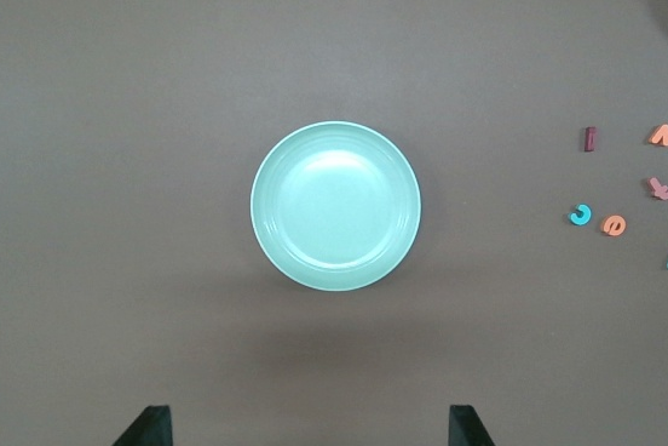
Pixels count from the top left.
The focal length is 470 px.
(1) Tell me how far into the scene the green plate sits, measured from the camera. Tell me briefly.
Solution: Estimated at 22.1 in.
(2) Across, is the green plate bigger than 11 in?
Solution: No.
